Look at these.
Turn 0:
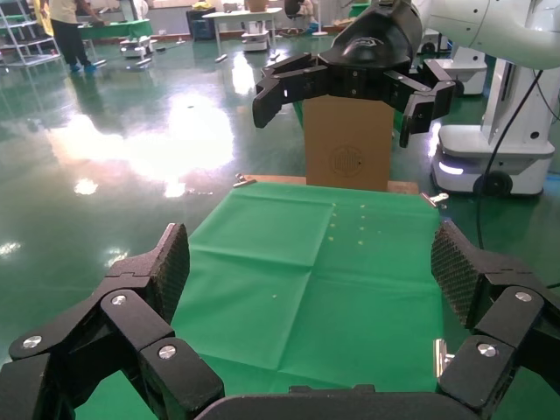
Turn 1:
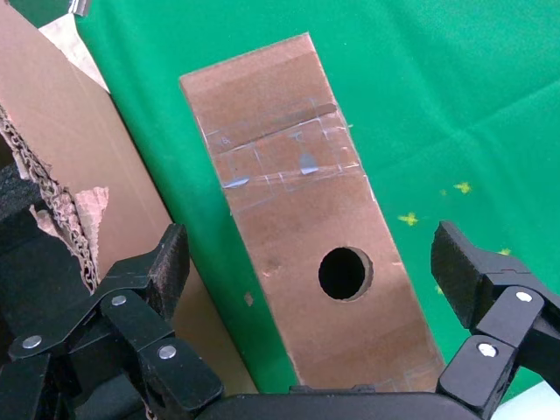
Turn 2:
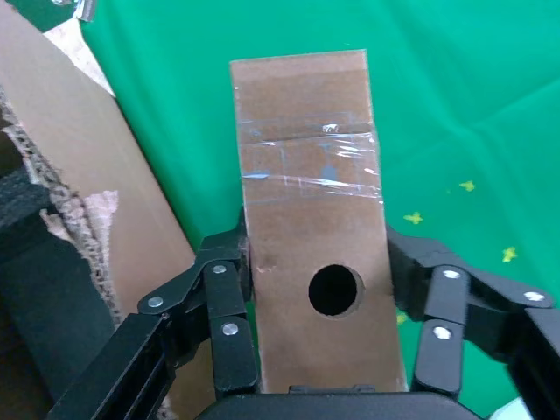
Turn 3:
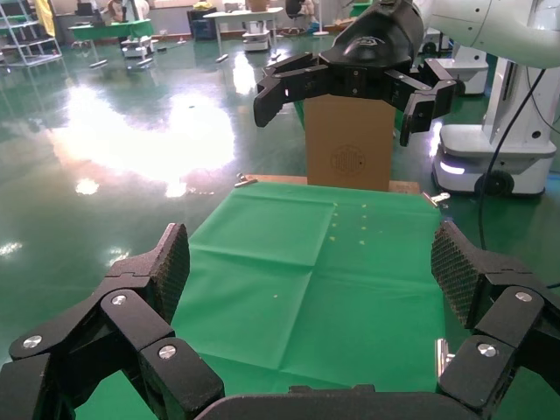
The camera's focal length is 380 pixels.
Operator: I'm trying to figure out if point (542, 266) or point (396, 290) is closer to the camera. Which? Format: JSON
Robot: {"value": "point (396, 290)"}
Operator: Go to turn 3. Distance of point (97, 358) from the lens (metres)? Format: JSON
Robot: {"value_m": 0.102}
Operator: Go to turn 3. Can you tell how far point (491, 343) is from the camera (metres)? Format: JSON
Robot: {"value_m": 0.085}
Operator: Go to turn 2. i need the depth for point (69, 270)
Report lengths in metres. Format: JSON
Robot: {"value_m": 0.389}
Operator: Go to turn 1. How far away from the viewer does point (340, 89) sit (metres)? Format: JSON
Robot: {"value_m": 0.382}
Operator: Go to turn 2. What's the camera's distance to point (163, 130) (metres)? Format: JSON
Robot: {"value_m": 0.376}
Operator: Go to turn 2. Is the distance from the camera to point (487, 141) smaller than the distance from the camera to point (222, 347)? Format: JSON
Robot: {"value": false}
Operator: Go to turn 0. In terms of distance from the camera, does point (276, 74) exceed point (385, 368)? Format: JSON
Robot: {"value": false}
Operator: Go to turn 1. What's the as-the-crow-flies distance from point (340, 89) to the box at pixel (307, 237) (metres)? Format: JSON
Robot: {"value_m": 0.273}
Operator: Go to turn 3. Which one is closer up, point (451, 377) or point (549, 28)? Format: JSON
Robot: {"value": "point (451, 377)"}
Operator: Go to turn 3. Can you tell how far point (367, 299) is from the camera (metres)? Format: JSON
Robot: {"value_m": 0.792}
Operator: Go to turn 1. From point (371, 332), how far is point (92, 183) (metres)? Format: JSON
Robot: {"value_m": 0.175}
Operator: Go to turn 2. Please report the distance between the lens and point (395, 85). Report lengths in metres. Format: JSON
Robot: {"value_m": 0.385}
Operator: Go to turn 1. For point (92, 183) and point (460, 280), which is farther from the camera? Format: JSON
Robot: {"value": "point (92, 183)"}
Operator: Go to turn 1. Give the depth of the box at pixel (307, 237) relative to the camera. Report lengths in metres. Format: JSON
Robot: {"value_m": 0.149}
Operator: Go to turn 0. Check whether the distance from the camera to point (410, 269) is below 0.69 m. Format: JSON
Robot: {"value": false}
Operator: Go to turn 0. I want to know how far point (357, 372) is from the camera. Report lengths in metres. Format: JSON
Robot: {"value_m": 0.649}
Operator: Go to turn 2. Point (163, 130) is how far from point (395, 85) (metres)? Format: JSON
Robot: {"value_m": 0.238}
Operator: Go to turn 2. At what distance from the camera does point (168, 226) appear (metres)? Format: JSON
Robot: {"value_m": 0.326}
